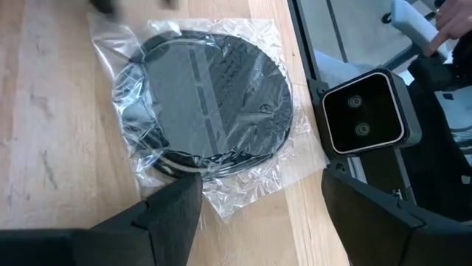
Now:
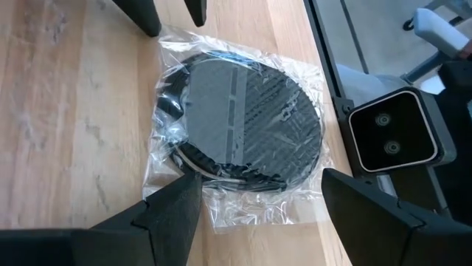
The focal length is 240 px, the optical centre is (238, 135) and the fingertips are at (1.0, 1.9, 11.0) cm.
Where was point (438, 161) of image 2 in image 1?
[404, 142]
